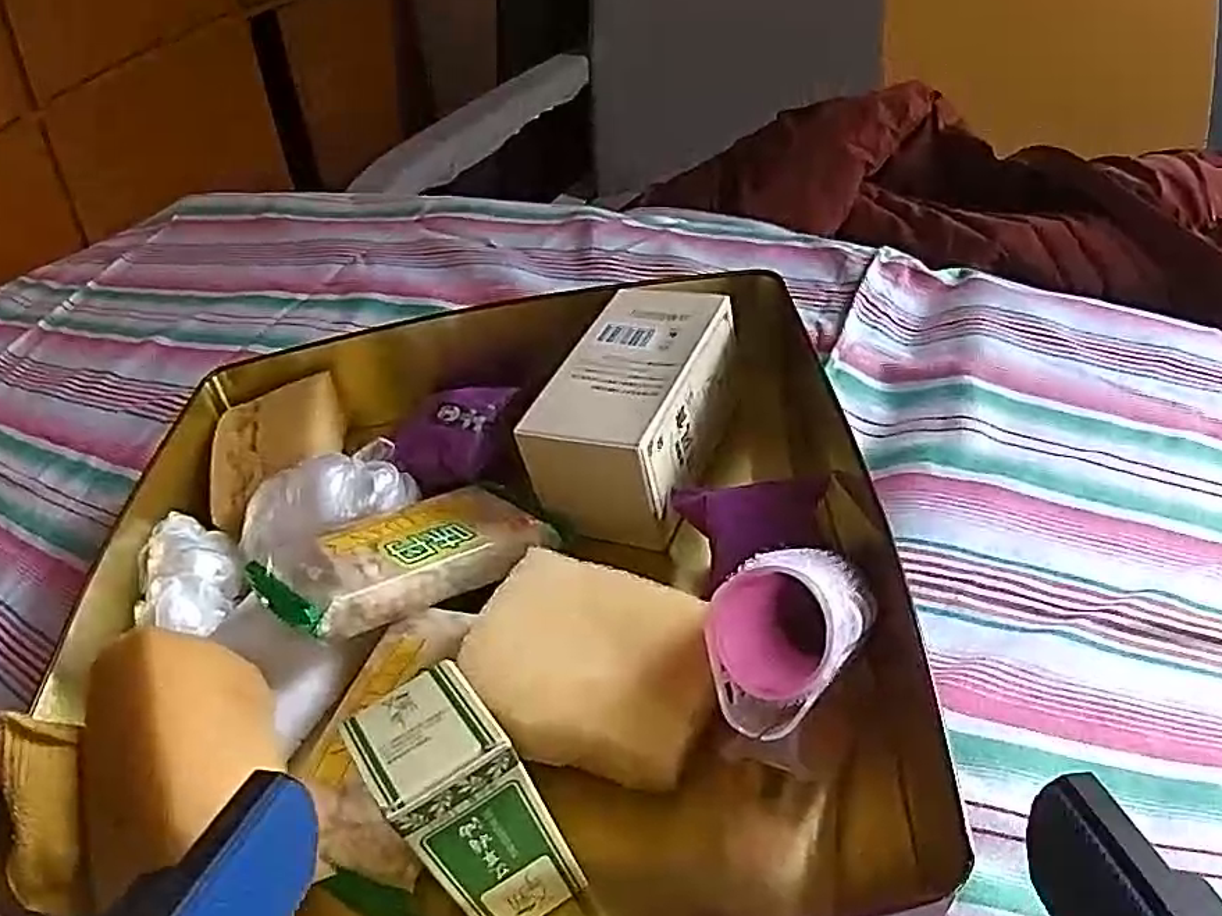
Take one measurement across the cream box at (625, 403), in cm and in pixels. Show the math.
Actual span ≈ 6.5 cm
Opposite edges: (556, 369), (713, 447)
Apparent span = √((713 − 556)² + (447 − 369)²) = 175 px
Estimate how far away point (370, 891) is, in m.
0.219
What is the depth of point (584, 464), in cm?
29.3
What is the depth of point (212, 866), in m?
0.080
